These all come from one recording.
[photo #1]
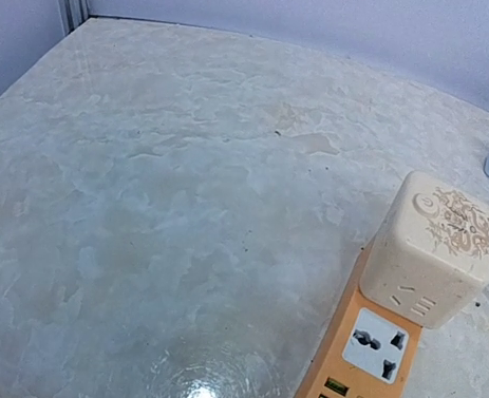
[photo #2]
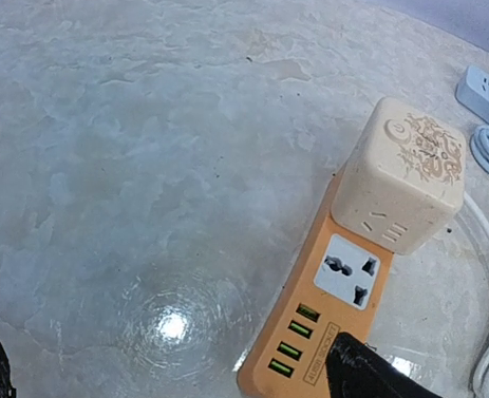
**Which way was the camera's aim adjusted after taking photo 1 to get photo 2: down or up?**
Down

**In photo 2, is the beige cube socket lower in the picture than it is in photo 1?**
No

